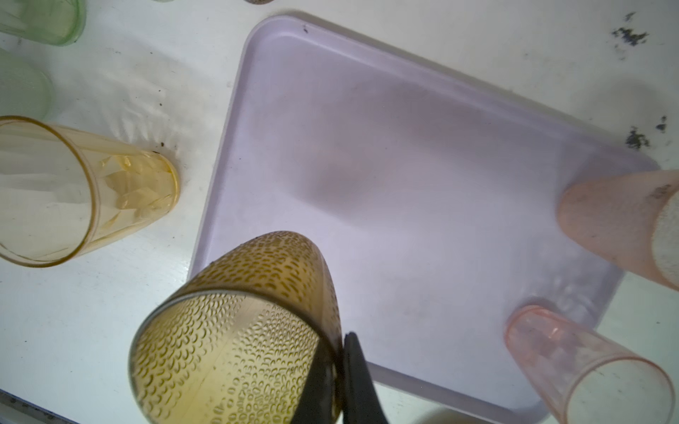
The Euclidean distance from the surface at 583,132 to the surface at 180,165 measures 36.4cm.
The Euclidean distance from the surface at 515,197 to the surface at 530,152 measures 3.9cm.
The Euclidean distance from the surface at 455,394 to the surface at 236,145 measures 31.9cm.
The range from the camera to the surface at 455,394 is 24.6cm.
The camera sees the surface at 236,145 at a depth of 21.7cm.
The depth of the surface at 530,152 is 21.2cm.
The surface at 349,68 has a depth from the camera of 20.5cm.
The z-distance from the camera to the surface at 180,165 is 22.3cm.
